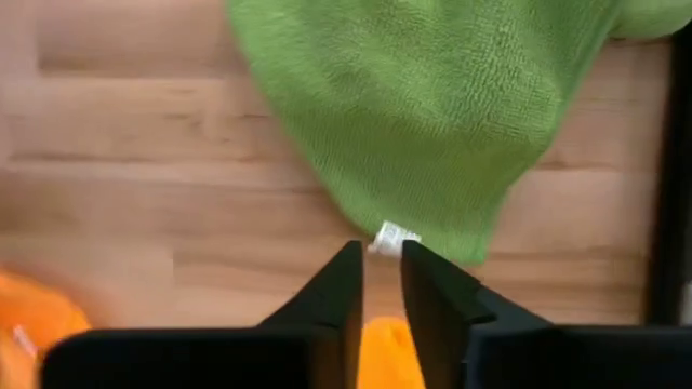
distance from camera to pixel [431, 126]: 15.6 centimeters
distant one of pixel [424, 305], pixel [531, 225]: Pixel [531, 225]
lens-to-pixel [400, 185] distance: 17.5 centimeters
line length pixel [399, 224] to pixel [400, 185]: 2.1 centimeters
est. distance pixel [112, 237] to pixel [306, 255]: 11.6 centimeters
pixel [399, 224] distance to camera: 18.2 centimeters
